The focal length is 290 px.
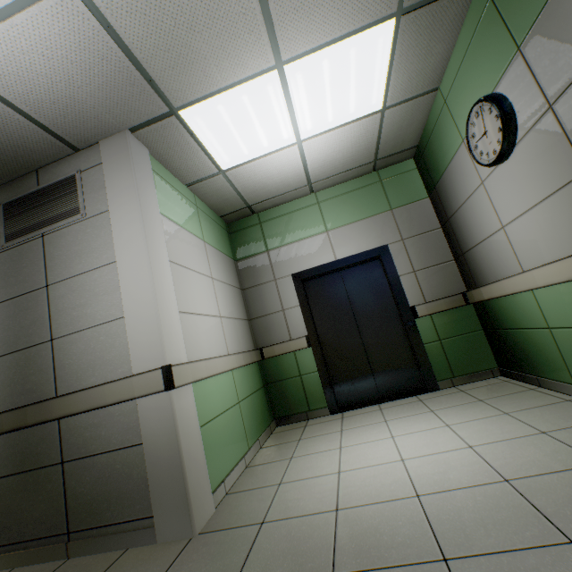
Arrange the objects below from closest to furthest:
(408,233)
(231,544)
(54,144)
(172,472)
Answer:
(231,544) < (172,472) < (54,144) < (408,233)

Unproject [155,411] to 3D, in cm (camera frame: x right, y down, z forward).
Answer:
(-97, 93, 212)

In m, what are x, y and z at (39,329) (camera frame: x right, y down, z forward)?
(-2.14, 0.38, 2.48)

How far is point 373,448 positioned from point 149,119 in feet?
11.7

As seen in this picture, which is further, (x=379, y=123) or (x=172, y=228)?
(x=379, y=123)

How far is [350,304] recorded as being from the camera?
434 cm

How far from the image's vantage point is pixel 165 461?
6.70ft

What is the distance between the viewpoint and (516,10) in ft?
6.36

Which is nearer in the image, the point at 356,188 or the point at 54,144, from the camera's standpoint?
the point at 54,144

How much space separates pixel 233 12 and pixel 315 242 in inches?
115

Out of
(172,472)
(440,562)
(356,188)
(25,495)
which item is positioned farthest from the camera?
(356,188)

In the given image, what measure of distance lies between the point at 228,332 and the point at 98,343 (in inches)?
57.3

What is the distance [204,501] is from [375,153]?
4360mm

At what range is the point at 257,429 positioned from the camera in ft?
11.6

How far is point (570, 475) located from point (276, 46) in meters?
3.40

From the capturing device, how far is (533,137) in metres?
2.11

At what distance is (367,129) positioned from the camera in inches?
136

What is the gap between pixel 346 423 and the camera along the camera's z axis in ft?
11.4

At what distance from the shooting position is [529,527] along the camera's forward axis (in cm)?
128

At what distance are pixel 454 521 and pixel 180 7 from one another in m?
3.38

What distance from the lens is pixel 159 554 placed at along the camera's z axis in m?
1.83

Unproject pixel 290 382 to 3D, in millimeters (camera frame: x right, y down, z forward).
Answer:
(73, 1433, 4227)

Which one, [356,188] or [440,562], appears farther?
[356,188]
